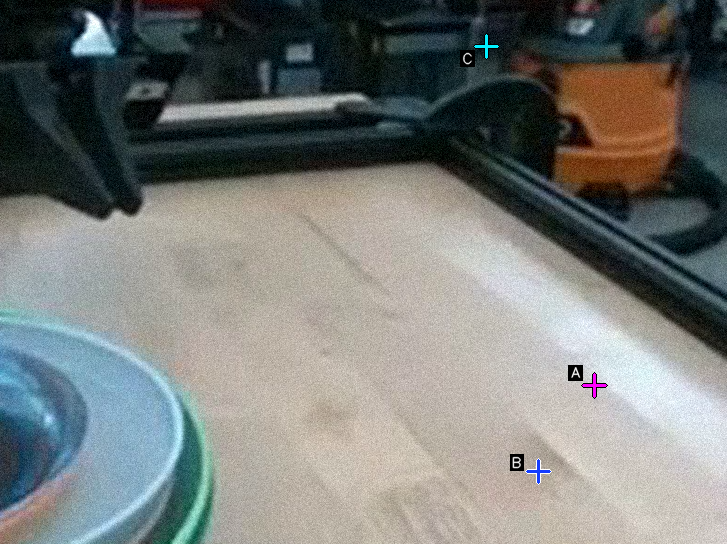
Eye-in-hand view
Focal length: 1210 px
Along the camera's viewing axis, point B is 16 inches out.
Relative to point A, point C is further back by 107 inches.
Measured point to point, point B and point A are 3 inches apart.
